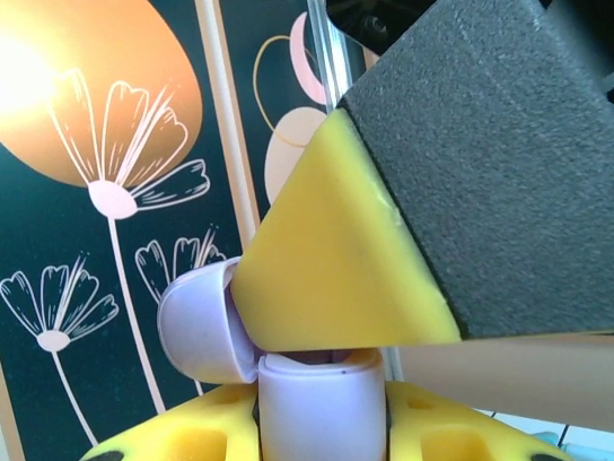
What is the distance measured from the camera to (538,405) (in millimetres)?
677

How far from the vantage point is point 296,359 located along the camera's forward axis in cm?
7.3

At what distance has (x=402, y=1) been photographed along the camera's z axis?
0.414ft

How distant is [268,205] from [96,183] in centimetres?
25.6

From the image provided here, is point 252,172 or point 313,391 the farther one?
point 252,172

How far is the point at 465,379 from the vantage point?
75.5 centimetres

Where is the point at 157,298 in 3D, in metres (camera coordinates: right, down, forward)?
(-0.179, 0.082, 0.539)

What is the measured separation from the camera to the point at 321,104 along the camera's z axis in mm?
809

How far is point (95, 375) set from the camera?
0.476 m

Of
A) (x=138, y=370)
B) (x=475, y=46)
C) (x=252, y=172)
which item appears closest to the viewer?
(x=475, y=46)

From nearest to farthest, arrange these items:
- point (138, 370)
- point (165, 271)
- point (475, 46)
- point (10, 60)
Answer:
point (475, 46)
point (10, 60)
point (138, 370)
point (165, 271)

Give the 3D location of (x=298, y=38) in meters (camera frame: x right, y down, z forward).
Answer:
(-0.014, -0.331, 0.779)

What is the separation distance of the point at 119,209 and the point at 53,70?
15.7 cm

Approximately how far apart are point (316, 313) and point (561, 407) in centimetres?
74.9

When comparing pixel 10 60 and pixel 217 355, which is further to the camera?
pixel 10 60

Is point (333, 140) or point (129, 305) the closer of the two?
point (333, 140)

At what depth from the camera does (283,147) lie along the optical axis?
725mm

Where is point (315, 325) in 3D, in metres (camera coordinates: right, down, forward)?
(0.001, 0.014, 0.067)

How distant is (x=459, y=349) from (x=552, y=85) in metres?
0.776

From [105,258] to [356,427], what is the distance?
491mm

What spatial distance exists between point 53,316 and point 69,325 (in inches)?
0.72

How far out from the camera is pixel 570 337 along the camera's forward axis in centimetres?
64.0

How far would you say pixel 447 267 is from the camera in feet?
0.178
